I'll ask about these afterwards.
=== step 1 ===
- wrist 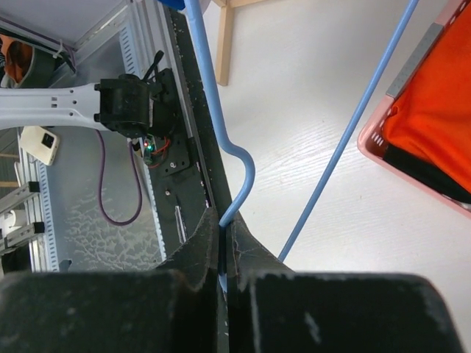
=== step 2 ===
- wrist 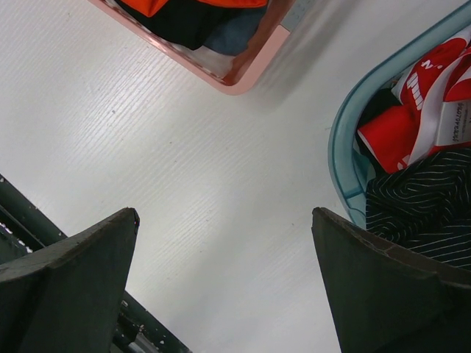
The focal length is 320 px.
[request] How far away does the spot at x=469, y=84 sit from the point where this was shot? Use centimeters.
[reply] 22.0 cm
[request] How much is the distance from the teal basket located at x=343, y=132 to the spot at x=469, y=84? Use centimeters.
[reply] 8.7 cm
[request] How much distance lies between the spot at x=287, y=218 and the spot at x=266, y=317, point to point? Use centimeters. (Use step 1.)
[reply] 44.8 cm
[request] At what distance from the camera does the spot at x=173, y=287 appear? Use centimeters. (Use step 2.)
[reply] 38.1 cm
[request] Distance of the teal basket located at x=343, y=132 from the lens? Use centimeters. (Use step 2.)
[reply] 25.2 cm
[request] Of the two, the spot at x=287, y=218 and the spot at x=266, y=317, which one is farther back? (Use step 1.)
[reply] The spot at x=287, y=218
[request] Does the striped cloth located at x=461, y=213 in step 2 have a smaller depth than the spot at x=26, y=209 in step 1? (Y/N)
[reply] Y
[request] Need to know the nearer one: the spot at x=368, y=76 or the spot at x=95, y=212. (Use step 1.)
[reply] The spot at x=368, y=76
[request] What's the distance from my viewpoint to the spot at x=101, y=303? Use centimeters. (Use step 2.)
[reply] 10.6 cm
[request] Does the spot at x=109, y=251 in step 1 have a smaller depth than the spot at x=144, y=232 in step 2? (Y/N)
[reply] N
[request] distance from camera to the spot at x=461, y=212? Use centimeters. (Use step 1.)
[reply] 30.1 cm
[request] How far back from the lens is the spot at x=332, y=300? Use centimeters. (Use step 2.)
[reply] 12.4 cm
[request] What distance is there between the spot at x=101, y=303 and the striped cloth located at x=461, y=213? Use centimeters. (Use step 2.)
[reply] 25.3 cm
